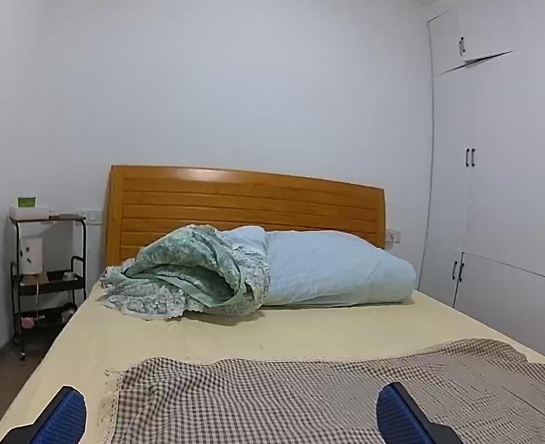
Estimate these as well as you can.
* **camera range to the surface at (x=46, y=186):** 1.8 meters.
* **foreground pick, the surface at (x=456, y=21) vs the surface at (x=523, y=216):** The surface at (x=523, y=216).
* **true distance the surface at (x=456, y=21) to the surface at (x=26, y=173):** 3.0 meters.
* **nearer to lens (the surface at (x=361, y=283) / the surface at (x=106, y=16)):** The surface at (x=361, y=283).
* **the surface at (x=201, y=106) to the surface at (x=523, y=216) straight line:** 1.9 meters.
* **the surface at (x=106, y=16)–the surface at (x=46, y=186) distance:** 1.1 meters.
* **measured depth of the surface at (x=26, y=173):** 1.7 meters.
* **the surface at (x=201, y=106) distance to camera:** 2.1 meters.
